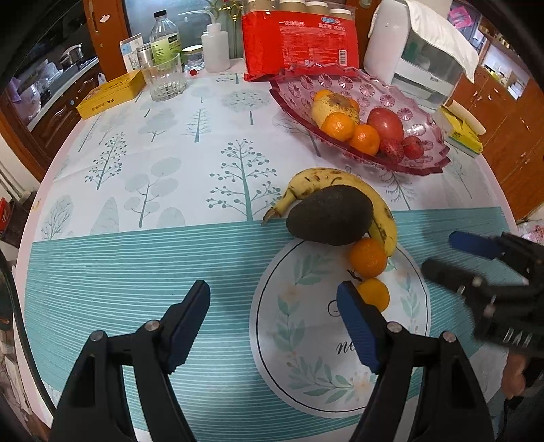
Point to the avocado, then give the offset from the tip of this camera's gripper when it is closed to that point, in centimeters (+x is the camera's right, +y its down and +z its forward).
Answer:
[329, 215], offset (5.0, -4.8, 4.2)

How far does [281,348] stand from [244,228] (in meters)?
0.122

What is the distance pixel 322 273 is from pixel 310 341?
66 mm

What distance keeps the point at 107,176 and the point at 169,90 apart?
0.218 meters

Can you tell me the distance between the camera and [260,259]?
19.9 cm

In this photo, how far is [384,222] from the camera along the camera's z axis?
0.632 ft

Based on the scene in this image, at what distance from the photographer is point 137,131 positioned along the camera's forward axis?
0.279m

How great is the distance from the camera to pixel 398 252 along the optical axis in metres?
0.208

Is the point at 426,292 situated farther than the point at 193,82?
No

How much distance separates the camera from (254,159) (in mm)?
252

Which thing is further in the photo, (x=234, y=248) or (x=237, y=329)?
(x=234, y=248)

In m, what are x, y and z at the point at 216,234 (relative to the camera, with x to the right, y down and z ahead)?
(-0.055, 0.004, 0.207)

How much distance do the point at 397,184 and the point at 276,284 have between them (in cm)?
21.8

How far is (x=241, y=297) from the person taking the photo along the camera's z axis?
0.183 meters

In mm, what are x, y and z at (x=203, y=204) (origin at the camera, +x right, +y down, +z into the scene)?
(-74, -29, 222)

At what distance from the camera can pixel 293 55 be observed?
0.307 m

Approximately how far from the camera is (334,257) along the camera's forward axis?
203 mm

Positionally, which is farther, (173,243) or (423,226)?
(423,226)
